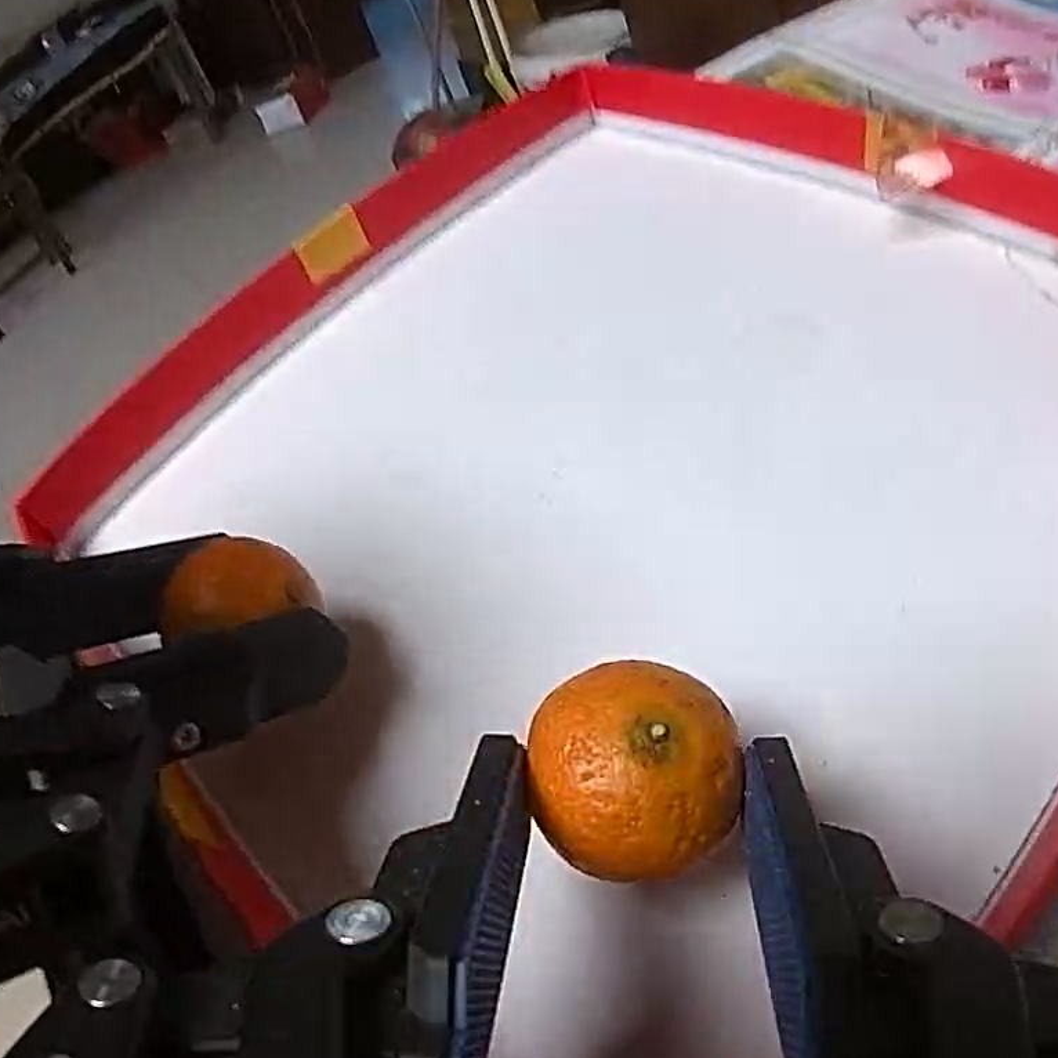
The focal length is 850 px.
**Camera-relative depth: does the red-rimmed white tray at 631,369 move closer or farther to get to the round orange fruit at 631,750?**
closer

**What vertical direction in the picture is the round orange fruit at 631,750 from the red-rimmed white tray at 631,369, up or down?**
down

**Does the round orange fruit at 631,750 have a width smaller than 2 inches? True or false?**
true

